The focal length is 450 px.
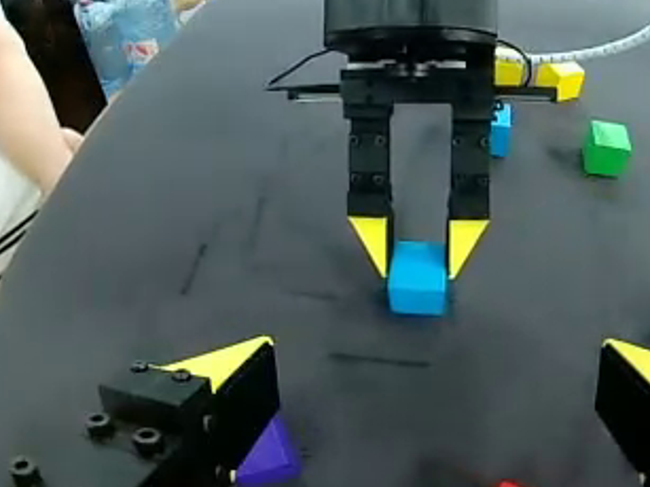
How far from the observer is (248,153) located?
349 millimetres

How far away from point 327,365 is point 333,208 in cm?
11.1

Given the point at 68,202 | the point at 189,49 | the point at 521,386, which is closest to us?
the point at 521,386

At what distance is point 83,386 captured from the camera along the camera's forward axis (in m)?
0.245

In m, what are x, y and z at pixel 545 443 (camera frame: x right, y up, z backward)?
(0.104, -0.107, -0.192)

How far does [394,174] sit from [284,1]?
1.150 feet

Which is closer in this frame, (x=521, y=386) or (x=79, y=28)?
(x=521, y=386)

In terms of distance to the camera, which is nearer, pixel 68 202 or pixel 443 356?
pixel 443 356

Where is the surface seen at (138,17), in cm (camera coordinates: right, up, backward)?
(-88.1, 92.8, -167.1)

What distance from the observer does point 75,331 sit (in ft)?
0.884

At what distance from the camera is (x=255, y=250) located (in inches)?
11.48

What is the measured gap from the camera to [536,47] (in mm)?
400

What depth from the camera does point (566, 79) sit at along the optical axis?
0.324 metres

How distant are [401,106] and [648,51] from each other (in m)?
0.326

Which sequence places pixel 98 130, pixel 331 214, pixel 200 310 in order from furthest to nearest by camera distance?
1. pixel 98 130
2. pixel 331 214
3. pixel 200 310

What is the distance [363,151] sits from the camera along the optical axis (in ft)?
0.738

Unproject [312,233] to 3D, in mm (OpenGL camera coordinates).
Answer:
(-8, 6, -293)

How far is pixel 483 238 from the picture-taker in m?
0.273

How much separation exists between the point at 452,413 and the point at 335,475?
6.8 cm

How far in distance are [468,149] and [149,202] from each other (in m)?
0.243

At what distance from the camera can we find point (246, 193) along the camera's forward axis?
32.2 centimetres

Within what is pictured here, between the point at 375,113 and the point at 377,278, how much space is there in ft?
0.332

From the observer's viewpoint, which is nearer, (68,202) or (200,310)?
(200,310)
